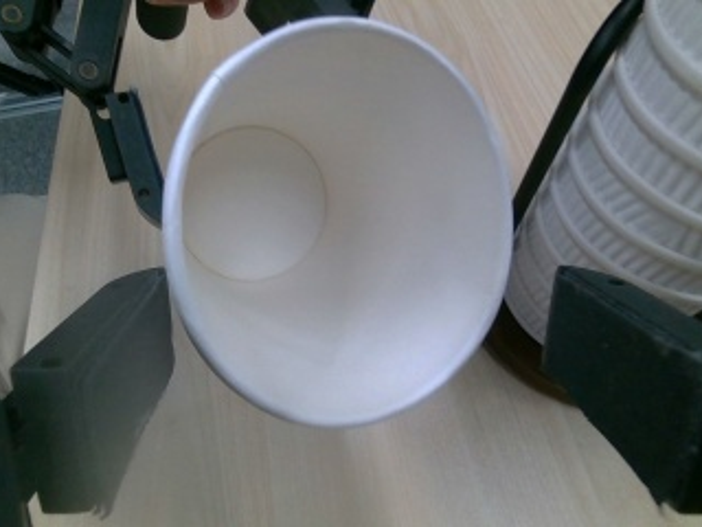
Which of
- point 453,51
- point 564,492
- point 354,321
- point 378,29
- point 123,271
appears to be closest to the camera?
point 378,29

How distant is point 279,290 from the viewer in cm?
15.2

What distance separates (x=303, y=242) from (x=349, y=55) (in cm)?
7.5

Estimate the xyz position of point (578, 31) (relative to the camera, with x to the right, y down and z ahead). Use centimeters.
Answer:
(15.0, -15.4, 32.8)

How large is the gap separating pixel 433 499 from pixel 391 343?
0.314 feet

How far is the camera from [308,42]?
8.9cm

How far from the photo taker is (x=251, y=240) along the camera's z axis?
15.7 cm

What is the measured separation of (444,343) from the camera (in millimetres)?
114

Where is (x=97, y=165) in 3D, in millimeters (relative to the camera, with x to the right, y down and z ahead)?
(-146, -56, 262)

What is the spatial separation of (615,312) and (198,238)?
0.392ft

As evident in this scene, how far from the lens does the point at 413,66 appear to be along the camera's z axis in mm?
99

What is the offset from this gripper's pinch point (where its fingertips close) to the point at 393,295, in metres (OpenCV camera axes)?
(0.011, 0.000, 0.019)

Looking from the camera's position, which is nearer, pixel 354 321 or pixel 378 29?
pixel 378 29

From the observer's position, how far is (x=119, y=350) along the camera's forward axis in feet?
0.226

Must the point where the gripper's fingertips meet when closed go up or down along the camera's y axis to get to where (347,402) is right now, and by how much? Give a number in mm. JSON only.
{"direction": "down", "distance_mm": 22}

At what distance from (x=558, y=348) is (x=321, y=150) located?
8.8cm

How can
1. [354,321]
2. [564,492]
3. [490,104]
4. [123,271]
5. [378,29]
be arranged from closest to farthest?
[378,29] < [354,321] < [564,492] < [123,271] < [490,104]

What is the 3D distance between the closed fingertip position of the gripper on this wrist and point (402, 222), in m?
0.032

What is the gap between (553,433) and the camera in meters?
0.197

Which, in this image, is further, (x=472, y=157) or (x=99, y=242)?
(x=99, y=242)

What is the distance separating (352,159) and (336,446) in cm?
11.7

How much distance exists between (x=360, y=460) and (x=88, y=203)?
0.634 feet

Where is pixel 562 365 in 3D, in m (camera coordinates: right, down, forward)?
(0.039, 0.019, 0.091)

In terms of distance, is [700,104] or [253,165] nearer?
[700,104]

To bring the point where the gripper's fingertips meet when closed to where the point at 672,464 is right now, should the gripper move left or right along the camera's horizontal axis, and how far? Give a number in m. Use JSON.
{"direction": "right", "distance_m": 0.045}

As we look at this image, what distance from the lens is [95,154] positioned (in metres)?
0.266

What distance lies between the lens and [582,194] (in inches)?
5.92
